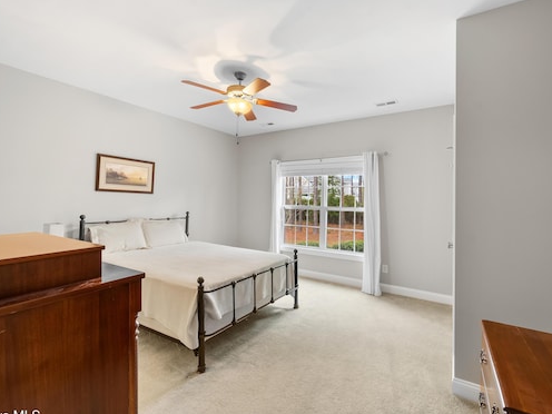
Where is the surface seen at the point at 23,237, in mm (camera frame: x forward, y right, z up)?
(1190, -986, -118)

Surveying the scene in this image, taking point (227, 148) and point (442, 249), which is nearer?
point (442, 249)

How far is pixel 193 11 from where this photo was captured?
2.01m

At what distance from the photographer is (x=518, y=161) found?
1735mm

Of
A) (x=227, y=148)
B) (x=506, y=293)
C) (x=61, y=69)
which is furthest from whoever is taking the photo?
(x=227, y=148)

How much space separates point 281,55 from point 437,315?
134 inches

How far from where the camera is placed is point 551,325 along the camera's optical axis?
5.45 feet

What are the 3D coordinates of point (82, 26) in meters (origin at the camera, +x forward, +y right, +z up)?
(2.26, -1.48, 1.41)

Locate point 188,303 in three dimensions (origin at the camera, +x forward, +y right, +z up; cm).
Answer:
(241, -71, -79)

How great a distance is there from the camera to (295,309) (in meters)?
3.54

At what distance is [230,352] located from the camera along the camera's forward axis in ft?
8.62

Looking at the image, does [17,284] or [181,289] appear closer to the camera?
[17,284]

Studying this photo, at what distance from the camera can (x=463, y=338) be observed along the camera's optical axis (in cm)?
194

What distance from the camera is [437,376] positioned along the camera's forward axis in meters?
2.19

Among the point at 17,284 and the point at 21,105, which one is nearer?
the point at 17,284

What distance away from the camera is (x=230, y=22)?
211 centimetres

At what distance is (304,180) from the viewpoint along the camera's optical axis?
5.14m

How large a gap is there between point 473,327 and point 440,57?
2.30 metres

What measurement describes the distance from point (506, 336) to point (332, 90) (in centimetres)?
287

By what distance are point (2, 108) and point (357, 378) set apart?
14.0ft

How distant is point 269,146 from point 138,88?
246 cm

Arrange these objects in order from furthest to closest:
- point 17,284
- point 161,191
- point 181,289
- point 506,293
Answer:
1. point 161,191
2. point 181,289
3. point 506,293
4. point 17,284

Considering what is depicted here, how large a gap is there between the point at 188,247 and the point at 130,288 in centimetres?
310
